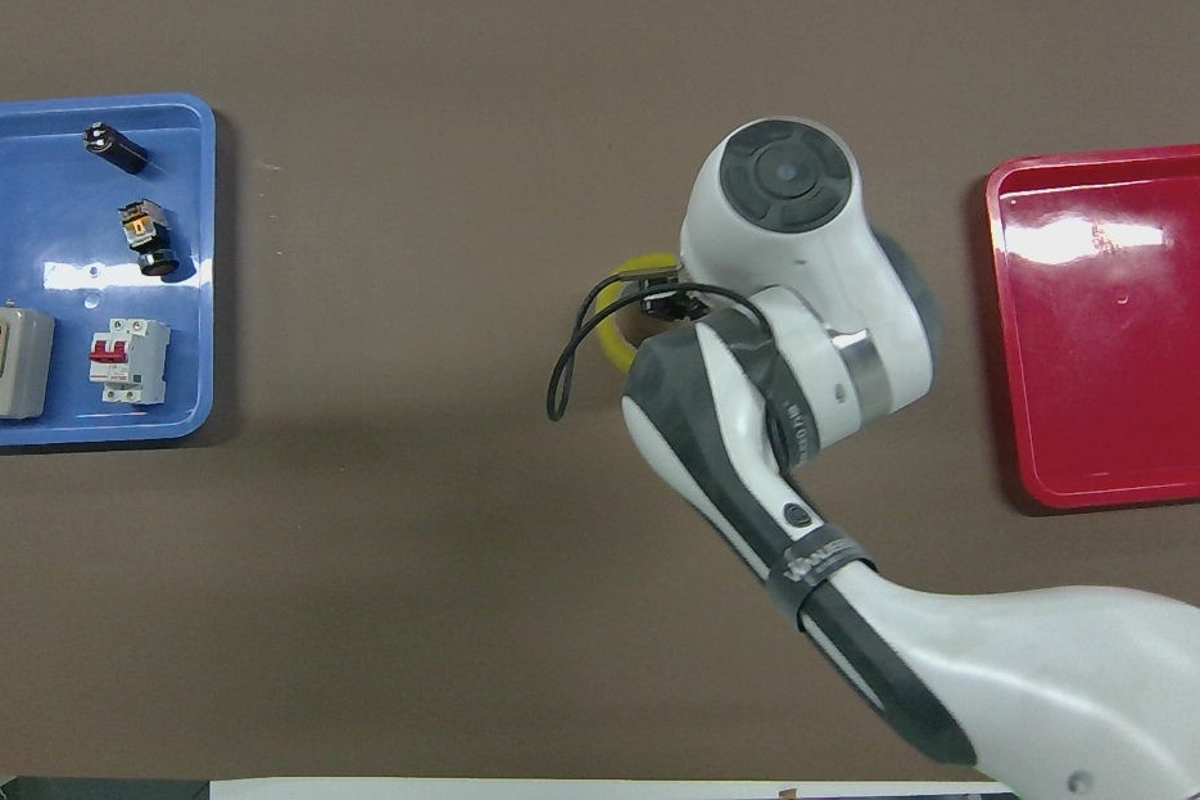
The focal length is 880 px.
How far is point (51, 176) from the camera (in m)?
0.88
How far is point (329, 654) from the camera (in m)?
0.83
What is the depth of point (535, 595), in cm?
83.6
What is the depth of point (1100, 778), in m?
0.33
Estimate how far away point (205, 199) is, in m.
0.85
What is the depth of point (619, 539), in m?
0.84
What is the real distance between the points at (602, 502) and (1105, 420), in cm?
48.9
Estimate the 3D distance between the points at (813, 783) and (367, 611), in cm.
44.6
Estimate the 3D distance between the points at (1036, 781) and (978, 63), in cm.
73.1
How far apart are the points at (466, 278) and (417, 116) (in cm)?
17.2
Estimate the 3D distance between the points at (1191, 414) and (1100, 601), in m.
0.60
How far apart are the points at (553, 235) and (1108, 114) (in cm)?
56.9
